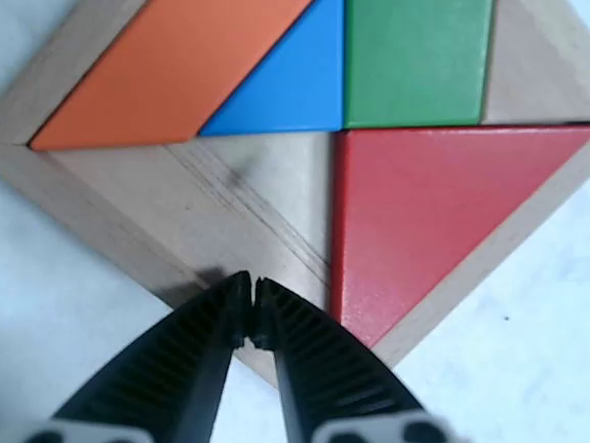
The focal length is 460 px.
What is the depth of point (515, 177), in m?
0.14
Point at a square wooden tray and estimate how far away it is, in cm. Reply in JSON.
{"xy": [129, 225], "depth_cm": 13.0}
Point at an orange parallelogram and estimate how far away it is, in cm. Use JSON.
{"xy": [174, 61], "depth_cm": 11.6}
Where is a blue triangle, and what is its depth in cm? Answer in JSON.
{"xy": [287, 86], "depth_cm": 12.4}
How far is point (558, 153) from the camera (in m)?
0.14
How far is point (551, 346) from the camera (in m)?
0.17
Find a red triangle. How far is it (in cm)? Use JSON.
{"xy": [426, 211], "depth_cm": 14.0}
